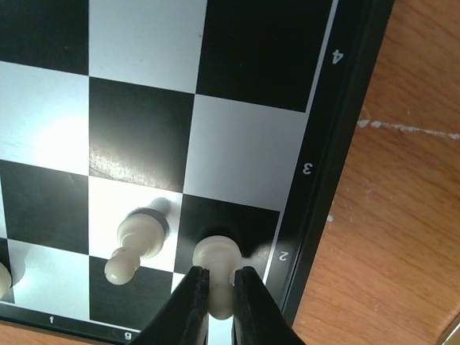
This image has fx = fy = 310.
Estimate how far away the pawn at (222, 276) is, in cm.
9.6
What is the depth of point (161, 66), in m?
0.09
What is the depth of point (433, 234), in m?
0.11
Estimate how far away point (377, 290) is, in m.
0.12
